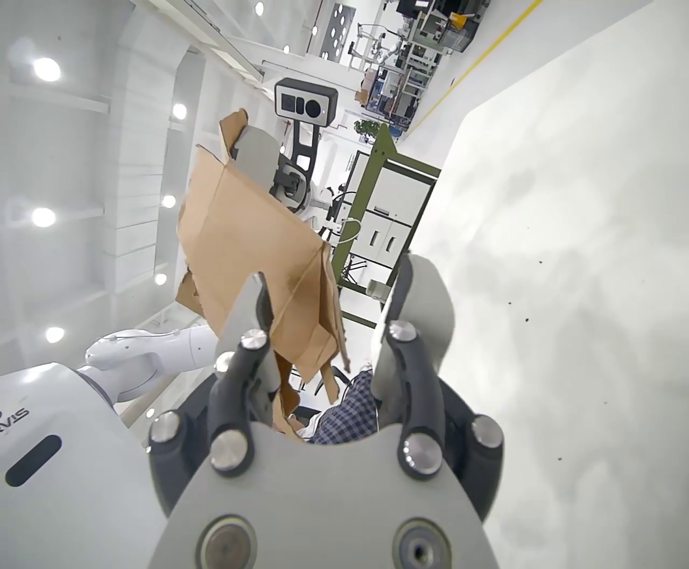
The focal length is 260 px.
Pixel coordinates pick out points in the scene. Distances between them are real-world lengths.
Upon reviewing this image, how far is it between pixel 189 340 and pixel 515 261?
570 millimetres

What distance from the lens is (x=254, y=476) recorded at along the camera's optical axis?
0.172 feet

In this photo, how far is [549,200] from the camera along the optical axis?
0.727 feet

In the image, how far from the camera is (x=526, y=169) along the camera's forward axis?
26.8 centimetres

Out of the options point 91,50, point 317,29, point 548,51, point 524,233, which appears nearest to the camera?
point 524,233

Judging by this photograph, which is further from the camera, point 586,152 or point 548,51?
point 548,51

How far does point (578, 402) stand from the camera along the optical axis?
0.143m

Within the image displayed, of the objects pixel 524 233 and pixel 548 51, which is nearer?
pixel 524 233

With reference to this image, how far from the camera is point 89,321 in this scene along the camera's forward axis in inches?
143.08

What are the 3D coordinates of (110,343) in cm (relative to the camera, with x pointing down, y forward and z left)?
(13.6, 47.5, 44.3)

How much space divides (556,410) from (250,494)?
0.197 m

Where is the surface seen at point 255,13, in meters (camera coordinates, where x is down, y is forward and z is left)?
(-4.693, 4.304, 1.493)

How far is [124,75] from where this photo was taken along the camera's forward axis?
3.228m

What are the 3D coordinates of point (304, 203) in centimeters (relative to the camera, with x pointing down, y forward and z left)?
(-8.0, 29.6, 3.9)

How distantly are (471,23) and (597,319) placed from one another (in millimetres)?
3601

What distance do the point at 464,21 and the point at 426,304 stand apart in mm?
3581

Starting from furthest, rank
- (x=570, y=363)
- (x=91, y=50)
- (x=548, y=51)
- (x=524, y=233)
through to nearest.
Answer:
(x=91, y=50)
(x=548, y=51)
(x=524, y=233)
(x=570, y=363)

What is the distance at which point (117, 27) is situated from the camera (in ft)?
9.909

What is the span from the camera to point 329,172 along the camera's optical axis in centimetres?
596.3

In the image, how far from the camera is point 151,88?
3614 millimetres

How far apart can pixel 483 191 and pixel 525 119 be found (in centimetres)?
9.4

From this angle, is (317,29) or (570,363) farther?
(317,29)

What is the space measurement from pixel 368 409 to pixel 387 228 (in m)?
1.073
